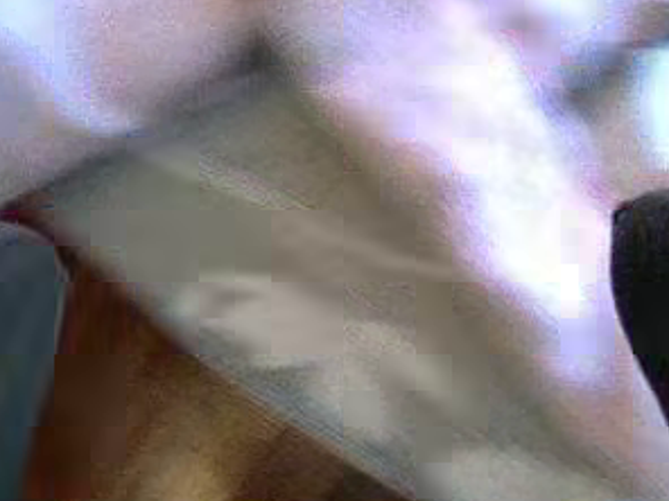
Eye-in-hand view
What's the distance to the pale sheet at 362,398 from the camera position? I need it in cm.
Roughly 26.6 cm from the viewpoint.
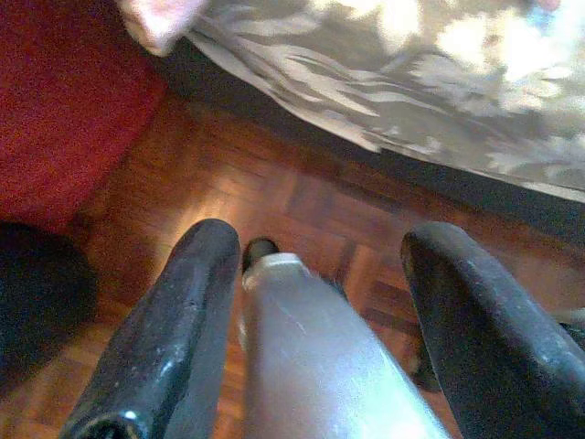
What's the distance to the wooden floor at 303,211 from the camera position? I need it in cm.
Roughly 66.5 cm from the viewpoint.
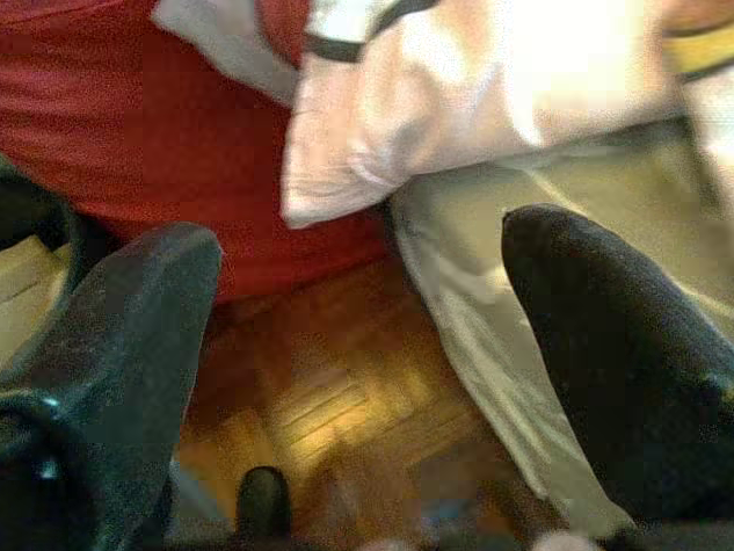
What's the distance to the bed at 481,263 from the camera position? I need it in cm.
Roughly 24.6 cm from the viewpoint.
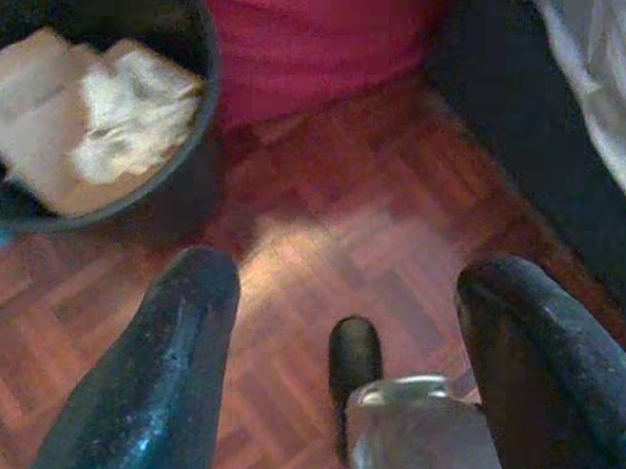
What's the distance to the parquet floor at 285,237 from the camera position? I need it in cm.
Roughly 67.8 cm from the viewpoint.
